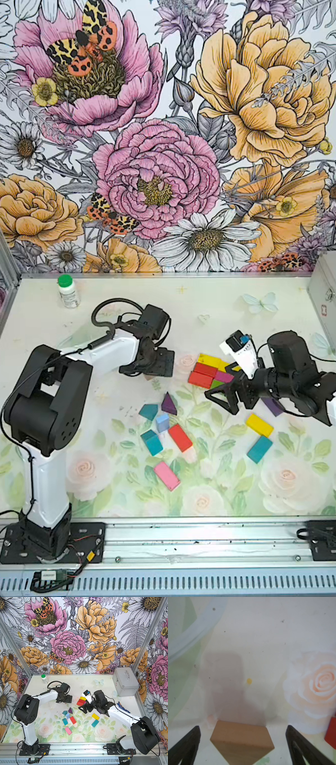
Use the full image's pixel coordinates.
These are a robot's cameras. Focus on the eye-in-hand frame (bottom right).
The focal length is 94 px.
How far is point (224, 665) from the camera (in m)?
0.103
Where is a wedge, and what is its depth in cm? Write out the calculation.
Location: (242, 740)
Opposite edges: (210, 740), (273, 749)
Span in the image = √((273 - 210)² + (749 - 740)²) = 64 px
Actual span ≈ 5.7 cm
Distance from the camera = focal length × actual span / span in the image = 94 × 5.7 / 64 = 8.4 cm
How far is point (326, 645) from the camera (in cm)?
10.5
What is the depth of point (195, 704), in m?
0.106
